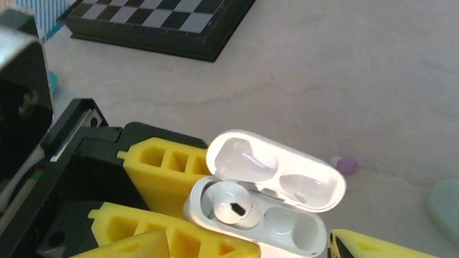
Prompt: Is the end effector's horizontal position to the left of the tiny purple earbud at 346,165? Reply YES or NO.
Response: YES

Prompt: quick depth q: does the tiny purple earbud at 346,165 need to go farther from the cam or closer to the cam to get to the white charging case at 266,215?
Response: closer

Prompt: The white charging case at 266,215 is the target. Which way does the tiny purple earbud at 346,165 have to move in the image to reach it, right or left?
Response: left

